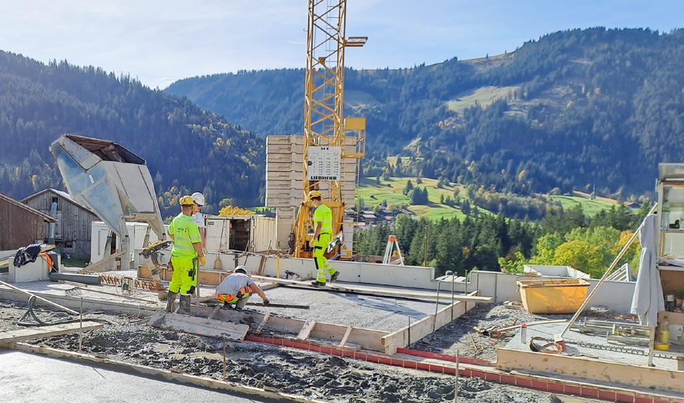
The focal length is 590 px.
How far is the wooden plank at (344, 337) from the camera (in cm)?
897.7
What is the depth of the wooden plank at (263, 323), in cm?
978.5
